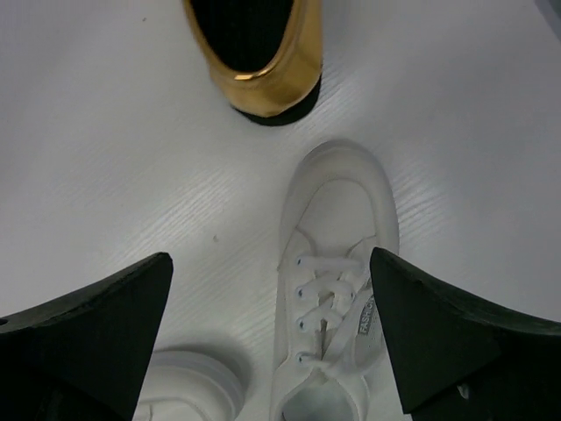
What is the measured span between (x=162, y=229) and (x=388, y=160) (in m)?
0.186

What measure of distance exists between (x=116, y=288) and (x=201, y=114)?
189 mm

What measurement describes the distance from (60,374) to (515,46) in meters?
0.308

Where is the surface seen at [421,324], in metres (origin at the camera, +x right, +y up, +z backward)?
(0.039, -0.031, -0.095)

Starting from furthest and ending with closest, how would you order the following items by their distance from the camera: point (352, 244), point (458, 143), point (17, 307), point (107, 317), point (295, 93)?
point (17, 307), point (458, 143), point (352, 244), point (295, 93), point (107, 317)

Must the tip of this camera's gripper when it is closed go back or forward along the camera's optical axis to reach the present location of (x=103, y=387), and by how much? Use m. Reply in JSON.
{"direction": "back", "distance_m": 0.057}

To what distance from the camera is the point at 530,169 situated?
0.254 meters

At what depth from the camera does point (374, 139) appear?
0.844ft

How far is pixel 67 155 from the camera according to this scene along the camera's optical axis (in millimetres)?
275

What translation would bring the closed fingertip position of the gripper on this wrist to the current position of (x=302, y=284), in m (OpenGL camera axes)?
(0.018, -0.026, -0.069)

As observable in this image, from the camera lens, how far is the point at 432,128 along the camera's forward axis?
0.253m

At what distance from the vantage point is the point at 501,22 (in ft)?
0.778

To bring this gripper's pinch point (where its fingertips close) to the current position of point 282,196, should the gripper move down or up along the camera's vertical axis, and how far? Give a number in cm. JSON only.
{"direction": "up", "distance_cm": 3.2}

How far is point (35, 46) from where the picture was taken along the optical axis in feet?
0.855

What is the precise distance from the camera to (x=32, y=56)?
262 mm

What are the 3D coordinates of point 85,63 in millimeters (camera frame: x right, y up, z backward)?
(-150, 114, -261)

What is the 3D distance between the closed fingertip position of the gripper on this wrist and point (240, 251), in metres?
0.135

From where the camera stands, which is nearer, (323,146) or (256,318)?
(323,146)

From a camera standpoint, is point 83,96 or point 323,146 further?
point 83,96

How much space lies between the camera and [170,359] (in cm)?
28.8

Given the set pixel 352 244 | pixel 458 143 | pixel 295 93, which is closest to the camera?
pixel 295 93

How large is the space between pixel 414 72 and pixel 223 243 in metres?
0.193

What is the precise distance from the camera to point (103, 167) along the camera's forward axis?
0.275 meters

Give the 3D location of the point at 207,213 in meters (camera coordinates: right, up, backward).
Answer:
(-0.060, 0.000, -0.277)

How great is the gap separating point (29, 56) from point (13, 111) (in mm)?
45

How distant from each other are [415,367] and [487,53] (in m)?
0.236

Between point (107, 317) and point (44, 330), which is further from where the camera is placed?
point (107, 317)
